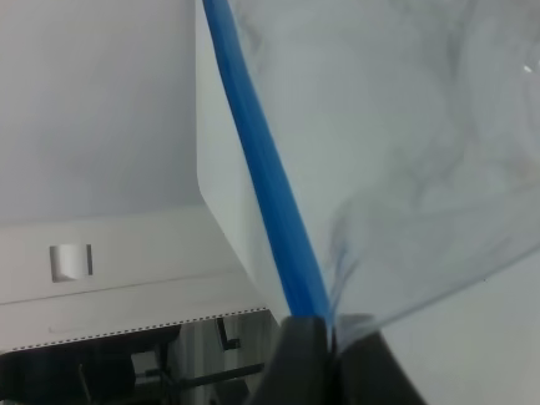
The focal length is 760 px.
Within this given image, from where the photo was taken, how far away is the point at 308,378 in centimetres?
9.6

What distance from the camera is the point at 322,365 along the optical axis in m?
0.099

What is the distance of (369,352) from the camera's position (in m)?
0.103

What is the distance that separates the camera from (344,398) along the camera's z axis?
0.309ft

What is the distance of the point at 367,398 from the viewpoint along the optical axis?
91mm

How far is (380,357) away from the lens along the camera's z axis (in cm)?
10.1
